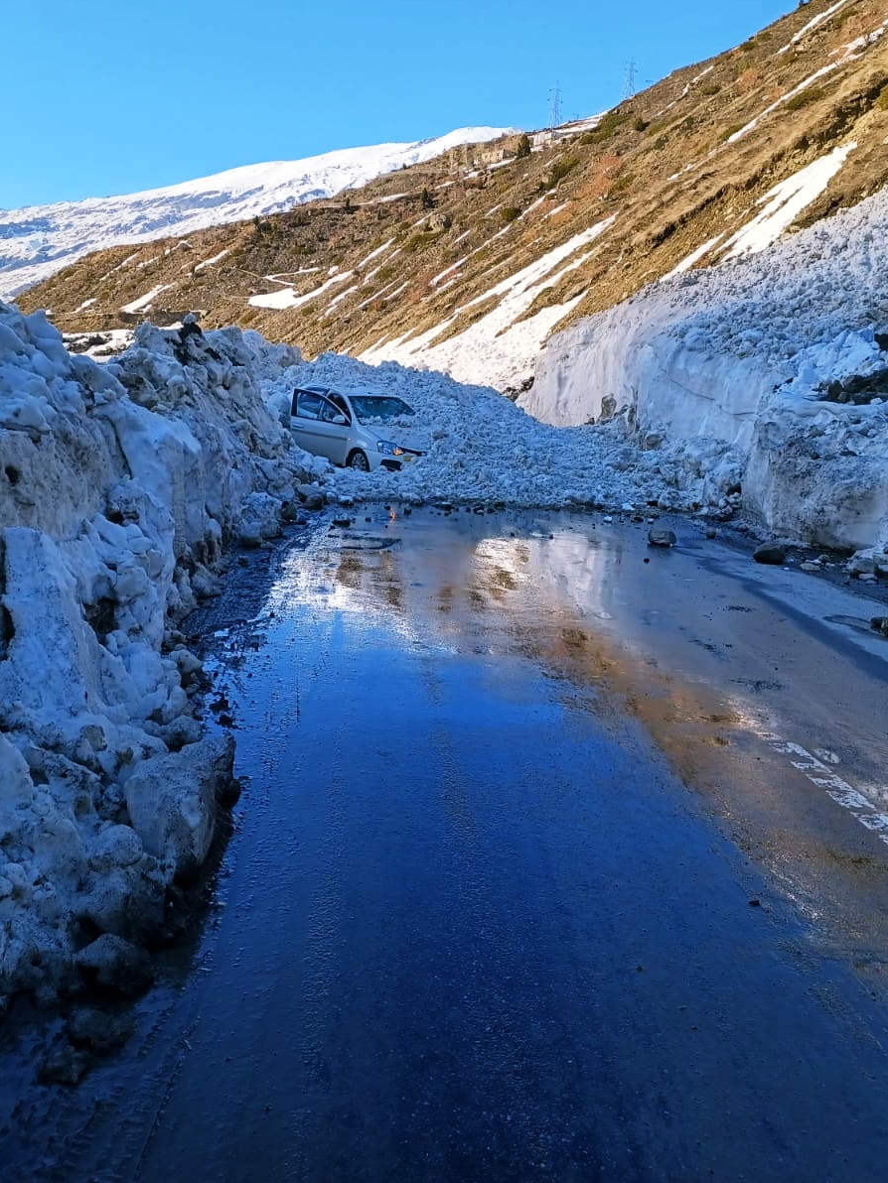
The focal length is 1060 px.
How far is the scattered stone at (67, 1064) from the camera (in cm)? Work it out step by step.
Endpoints: (40, 1065), (89, 1065)
True size ≈ 14.7 cm
Size in the image = 89 − 40 = 49 px
Distance = focal length × true size ÷ size in the image = 1060 × 14.7 ÷ 49 = 318.0 cm
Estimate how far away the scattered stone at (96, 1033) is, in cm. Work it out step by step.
Endpoints: (66, 1022), (131, 1033)
True size ≈ 20.5 cm
Size in the image = √((131 − 66)² + (1033 − 1022)²) = 66 px
Distance = focal length × true size ÷ size in the image = 1060 × 20.5 ÷ 66 = 329.2 cm
